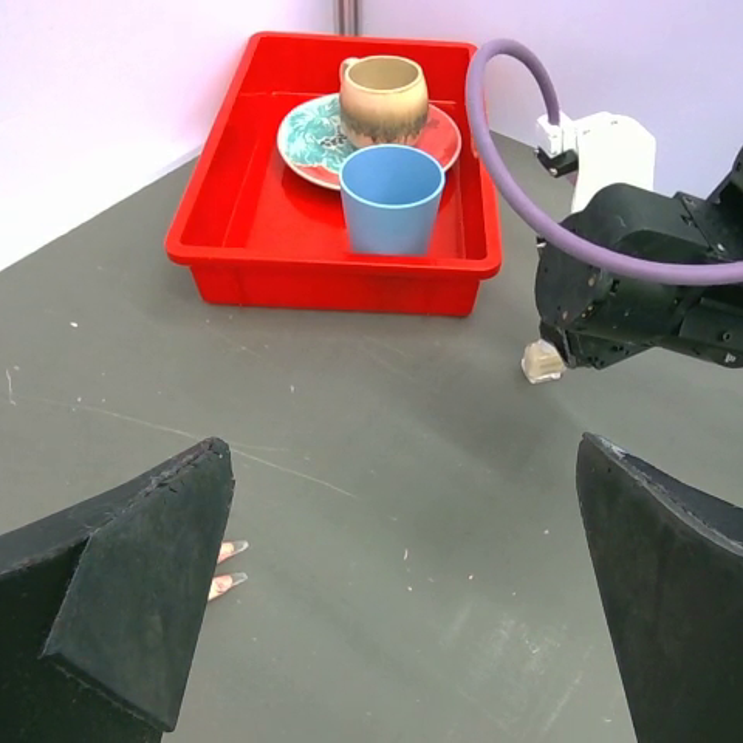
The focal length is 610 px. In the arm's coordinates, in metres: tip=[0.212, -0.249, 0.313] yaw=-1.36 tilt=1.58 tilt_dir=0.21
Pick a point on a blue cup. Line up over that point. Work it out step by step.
Blue cup: at (392, 181)
Where the gripper would land: (391, 713)
Gap right in the image ~ -0.007 m
Gap up in the image ~ 0.399 m
Image right, in the arm's axes = (cos(yaw), sin(yaw)) = (cos(-1.36), sin(-1.36)) = (0.209, -0.978)
Image up, in the arm's axes = (-sin(yaw), cos(yaw)) = (0.978, 0.209)
Move = gap right * image right + gap up * image up = -0.007 * (0.209, -0.978) + 0.399 * (0.978, 0.209) = (0.389, 0.090) m
New position = tip + move = (0.212, -0.249) + (0.389, 0.090) = (0.601, -0.159) m
Distance to move = sqrt(0.389**2 + 0.090**2) = 0.399 m
Lined up before the move (within 0.02 m)? 0.399 >= 0.02, so no
